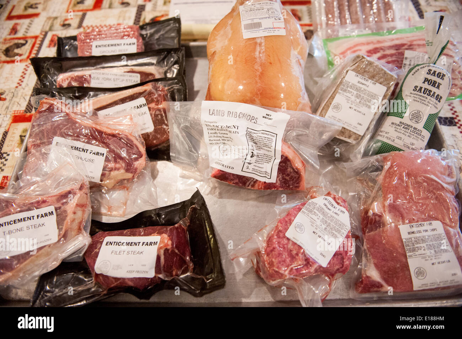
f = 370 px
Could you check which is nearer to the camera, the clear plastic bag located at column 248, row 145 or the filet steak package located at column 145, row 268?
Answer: That's the filet steak package.
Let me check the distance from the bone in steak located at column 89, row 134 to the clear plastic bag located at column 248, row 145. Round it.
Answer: Somewhere around 25 cm.
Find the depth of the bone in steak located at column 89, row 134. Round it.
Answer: 57 cm from the camera.
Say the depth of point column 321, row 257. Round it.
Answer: The camera is 48 cm from point column 321, row 257.
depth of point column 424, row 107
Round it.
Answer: Around 57 cm.
